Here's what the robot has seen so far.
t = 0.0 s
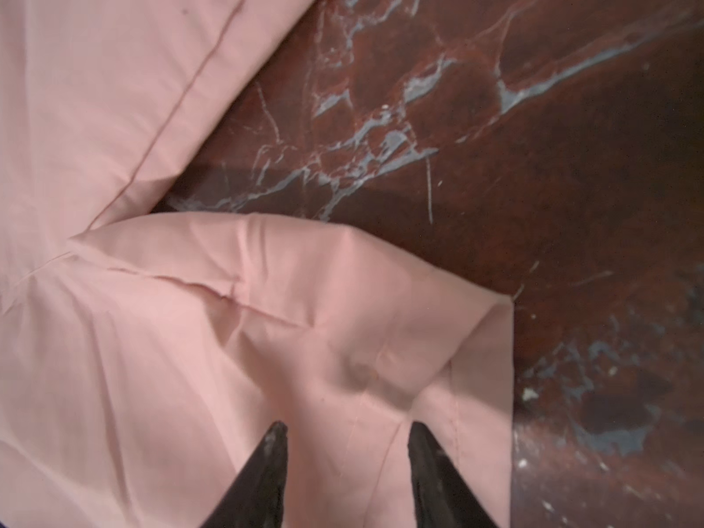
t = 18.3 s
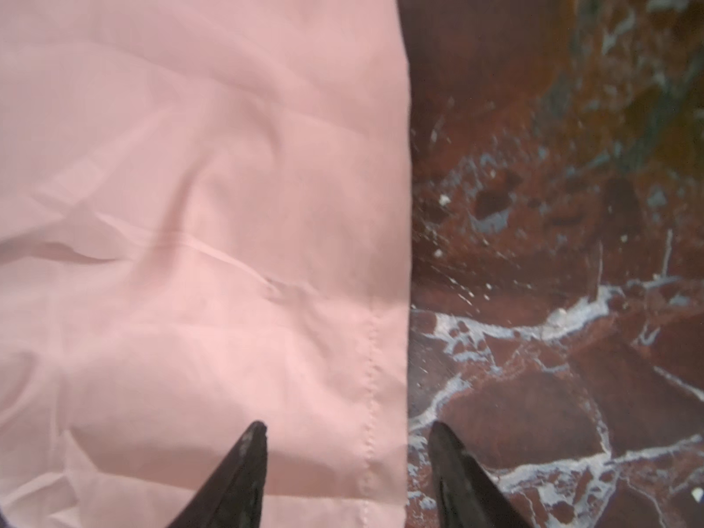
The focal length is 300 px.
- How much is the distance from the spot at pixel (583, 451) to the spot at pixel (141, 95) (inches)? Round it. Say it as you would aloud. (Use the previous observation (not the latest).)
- Eight inches.
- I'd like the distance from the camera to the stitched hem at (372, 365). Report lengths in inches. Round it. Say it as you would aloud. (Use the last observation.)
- Six inches.
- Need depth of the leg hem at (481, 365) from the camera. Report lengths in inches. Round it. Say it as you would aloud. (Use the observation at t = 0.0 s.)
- Four inches.
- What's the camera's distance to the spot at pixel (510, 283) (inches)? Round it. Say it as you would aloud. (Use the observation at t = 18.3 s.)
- Six inches.
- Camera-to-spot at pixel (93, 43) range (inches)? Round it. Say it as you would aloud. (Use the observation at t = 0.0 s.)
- Five inches.
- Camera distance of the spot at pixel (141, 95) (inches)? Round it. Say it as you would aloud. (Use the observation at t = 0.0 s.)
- Five inches.
